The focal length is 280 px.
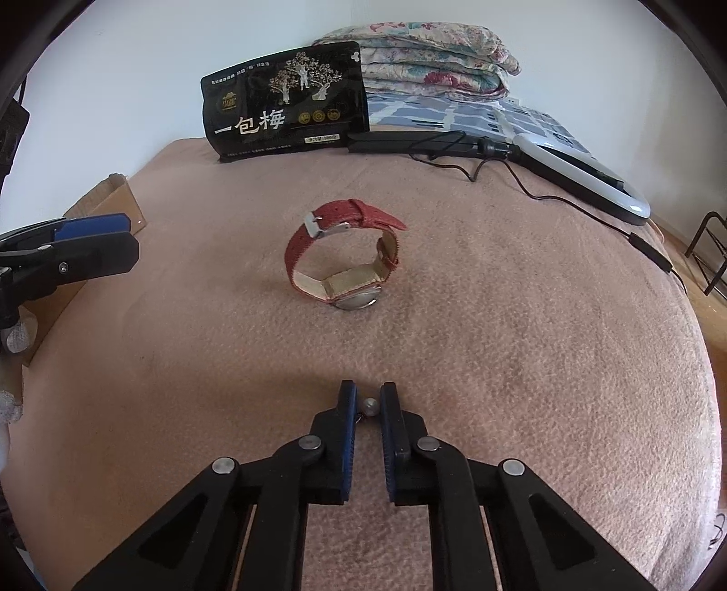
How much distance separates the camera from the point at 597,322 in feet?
0.45

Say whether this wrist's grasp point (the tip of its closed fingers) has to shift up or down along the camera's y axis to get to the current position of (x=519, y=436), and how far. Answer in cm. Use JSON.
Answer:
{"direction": "down", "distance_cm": 1.8}

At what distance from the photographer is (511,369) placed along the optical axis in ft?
0.41

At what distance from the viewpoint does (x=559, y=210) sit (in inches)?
8.78

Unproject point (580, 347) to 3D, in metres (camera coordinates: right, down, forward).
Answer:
(0.127, 0.019, 0.128)

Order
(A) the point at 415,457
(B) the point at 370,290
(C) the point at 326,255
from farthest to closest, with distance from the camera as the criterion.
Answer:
(C) the point at 326,255, (B) the point at 370,290, (A) the point at 415,457

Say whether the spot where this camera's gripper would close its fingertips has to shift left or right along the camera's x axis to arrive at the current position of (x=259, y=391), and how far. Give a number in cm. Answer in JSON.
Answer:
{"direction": "left", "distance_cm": 5.2}

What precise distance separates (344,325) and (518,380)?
94 millimetres

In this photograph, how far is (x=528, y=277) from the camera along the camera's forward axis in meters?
0.16

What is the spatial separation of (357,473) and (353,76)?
1.280 feet

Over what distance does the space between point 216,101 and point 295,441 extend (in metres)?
0.44

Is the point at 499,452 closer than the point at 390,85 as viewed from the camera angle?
Yes

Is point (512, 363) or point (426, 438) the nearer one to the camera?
point (426, 438)

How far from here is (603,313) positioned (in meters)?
0.14

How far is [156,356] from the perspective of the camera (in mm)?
136

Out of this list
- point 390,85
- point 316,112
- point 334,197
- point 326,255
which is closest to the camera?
point 326,255

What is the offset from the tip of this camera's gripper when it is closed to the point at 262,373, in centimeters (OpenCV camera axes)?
(-5.2, -0.8, 0.1)

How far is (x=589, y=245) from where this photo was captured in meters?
0.19

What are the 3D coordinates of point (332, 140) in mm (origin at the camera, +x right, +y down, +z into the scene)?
(-43, -231, 315)

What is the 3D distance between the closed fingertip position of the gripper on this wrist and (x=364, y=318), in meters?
0.04

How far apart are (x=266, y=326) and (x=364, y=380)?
0.206 feet

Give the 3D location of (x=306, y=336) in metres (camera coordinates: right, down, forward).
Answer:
(-0.030, 0.011, 0.142)

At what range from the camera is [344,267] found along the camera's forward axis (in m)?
0.17

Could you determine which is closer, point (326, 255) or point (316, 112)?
point (326, 255)

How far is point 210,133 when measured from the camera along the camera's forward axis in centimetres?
30.0

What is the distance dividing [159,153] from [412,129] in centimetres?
56.8

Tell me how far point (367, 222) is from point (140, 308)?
0.18 meters
